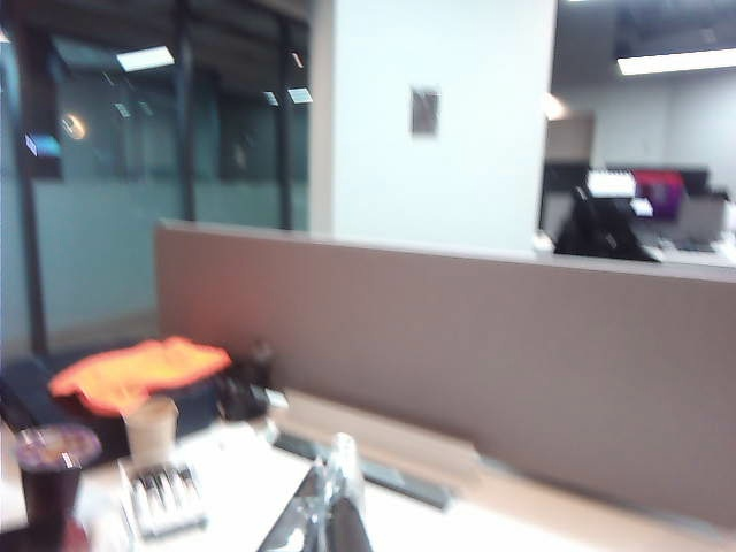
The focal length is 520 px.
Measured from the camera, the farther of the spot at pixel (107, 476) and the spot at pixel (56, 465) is the spot at pixel (107, 476).
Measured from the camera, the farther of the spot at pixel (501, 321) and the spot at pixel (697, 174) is the spot at pixel (697, 174).
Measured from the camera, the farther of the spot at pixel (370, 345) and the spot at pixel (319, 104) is the spot at pixel (319, 104).
